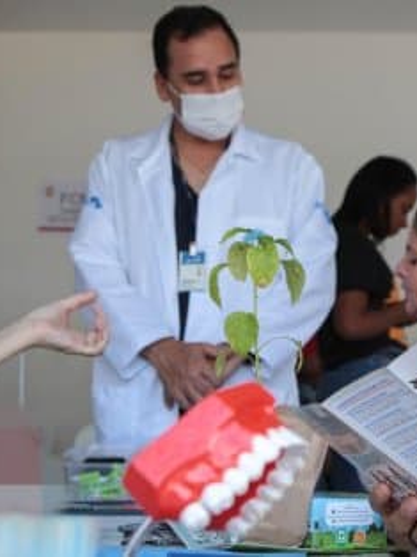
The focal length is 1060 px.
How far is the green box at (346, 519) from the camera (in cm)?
128.0
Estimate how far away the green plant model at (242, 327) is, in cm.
131.0
